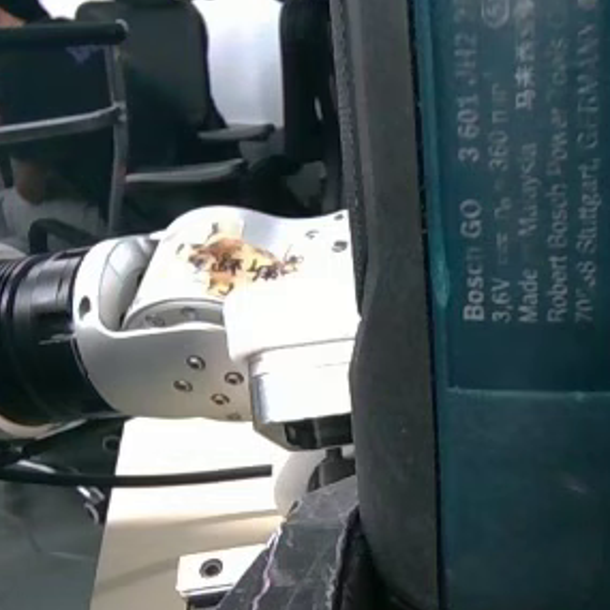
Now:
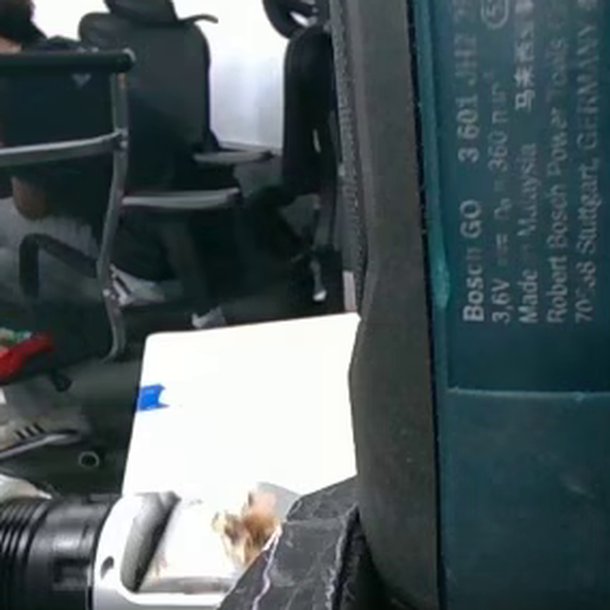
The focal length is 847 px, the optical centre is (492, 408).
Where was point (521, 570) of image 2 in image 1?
on the gripper
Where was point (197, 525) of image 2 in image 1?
moved
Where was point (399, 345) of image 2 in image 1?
on the gripper
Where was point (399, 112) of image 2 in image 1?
on the gripper
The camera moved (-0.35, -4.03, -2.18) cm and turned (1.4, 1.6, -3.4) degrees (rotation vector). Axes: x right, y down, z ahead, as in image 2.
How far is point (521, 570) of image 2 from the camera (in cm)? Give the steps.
In image 1: it moves with the camera, so can't triangulate
Depth by eye ≈ 6.6 cm
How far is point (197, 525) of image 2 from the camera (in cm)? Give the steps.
In image 1: it moved, so can't triangulate
Depth by eye ≈ 26.1 cm
